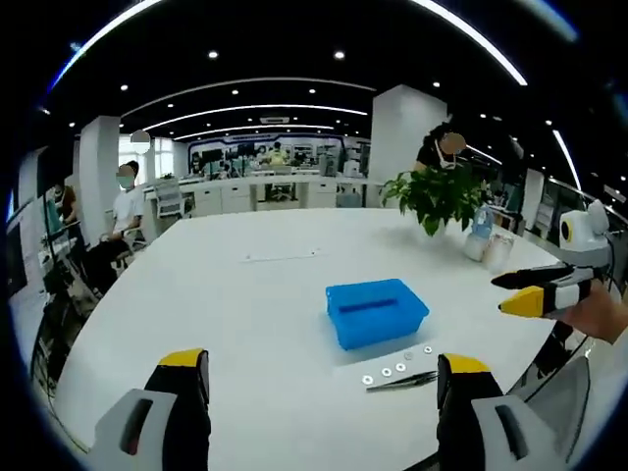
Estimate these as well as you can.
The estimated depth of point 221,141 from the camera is 433.8 cm.
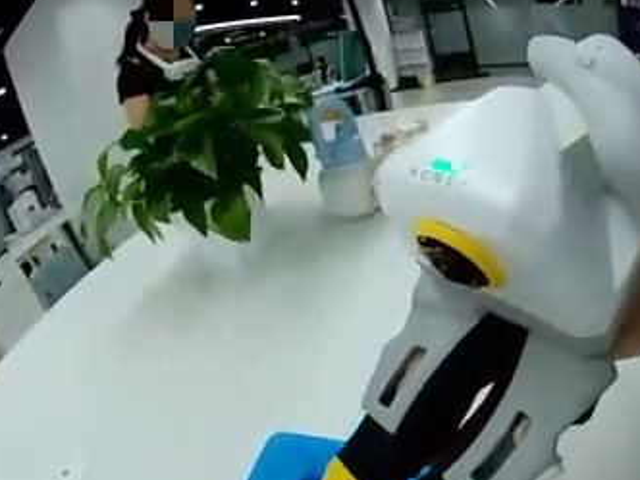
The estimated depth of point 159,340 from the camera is 54.2 cm.
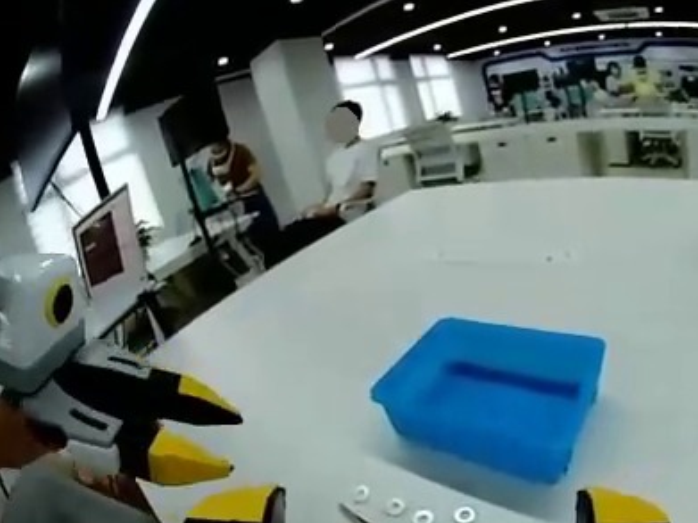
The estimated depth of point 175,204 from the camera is 367.5 cm.
